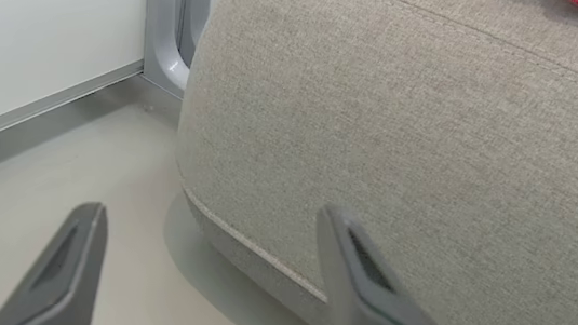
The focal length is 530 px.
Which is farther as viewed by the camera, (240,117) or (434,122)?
(240,117)

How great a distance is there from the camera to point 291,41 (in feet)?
1.152

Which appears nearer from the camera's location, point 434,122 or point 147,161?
point 434,122

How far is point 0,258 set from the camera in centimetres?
47.8

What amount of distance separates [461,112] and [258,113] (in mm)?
133

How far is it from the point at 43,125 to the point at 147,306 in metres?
0.313

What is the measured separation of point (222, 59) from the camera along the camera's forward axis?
38.9 centimetres

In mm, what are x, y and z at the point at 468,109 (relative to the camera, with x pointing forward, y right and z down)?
(307, 96, -29)

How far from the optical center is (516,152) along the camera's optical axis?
0.979 feet

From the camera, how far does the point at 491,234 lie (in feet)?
1.027

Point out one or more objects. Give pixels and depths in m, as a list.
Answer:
- grey seat (531, 176): 0.296 m

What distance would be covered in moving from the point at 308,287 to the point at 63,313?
34.9 centimetres

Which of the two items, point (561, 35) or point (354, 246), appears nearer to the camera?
point (354, 246)

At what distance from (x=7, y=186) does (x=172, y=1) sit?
0.308m

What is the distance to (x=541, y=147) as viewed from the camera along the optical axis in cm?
29.4

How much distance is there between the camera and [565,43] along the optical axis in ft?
0.996

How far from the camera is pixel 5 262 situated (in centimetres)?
47.6

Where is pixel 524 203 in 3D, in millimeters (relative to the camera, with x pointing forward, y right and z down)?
(299, 123, 22)
